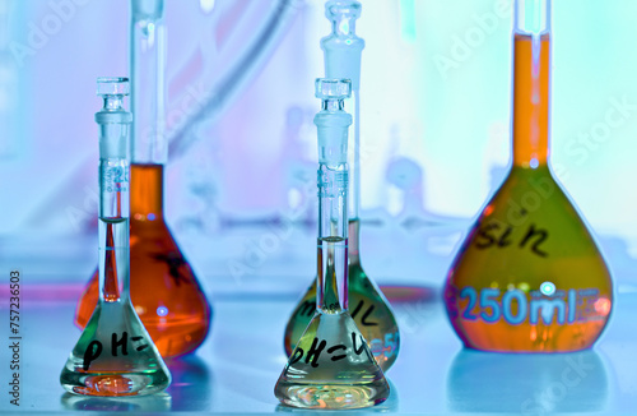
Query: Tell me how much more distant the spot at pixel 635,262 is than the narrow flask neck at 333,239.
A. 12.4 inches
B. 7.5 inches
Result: A.
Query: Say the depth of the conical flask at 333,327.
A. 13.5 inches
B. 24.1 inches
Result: B.
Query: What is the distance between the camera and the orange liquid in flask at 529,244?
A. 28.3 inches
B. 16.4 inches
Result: A.
